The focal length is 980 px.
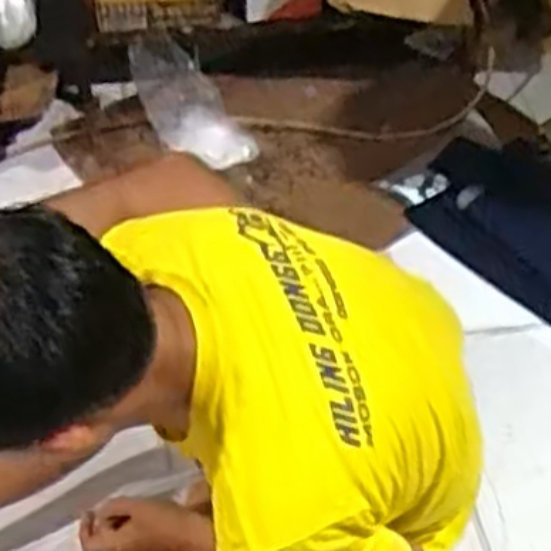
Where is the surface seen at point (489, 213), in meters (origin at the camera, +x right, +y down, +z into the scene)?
(0.386, -0.112, 1.751)

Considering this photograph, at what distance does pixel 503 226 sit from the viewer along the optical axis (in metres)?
1.74

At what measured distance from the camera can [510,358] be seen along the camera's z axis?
1550 millimetres

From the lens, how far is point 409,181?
1.79m

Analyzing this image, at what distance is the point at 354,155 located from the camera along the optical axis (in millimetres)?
1888

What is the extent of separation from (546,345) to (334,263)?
2.293 feet

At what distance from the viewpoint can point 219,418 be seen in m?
0.88

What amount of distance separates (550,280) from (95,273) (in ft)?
3.57

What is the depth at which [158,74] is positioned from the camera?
1.78 meters

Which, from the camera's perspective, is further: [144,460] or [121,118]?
[121,118]

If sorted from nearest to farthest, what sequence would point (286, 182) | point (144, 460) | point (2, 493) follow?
point (2, 493)
point (144, 460)
point (286, 182)

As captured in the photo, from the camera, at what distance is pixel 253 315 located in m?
0.93

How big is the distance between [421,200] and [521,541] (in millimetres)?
658

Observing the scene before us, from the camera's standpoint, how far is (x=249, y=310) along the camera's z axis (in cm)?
92.9

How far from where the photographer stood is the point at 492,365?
1.54 metres

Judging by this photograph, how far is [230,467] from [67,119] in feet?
3.95

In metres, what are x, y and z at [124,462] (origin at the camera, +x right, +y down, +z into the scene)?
(-0.209, 0.258, 1.388)

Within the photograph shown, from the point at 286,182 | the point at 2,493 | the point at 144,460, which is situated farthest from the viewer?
the point at 286,182

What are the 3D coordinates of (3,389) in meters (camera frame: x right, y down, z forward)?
(-0.204, 0.085, 0.755)

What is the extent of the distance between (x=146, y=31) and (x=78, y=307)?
4.079 ft

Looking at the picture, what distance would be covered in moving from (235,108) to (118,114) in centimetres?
26.2

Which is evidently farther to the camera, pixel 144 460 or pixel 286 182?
pixel 286 182
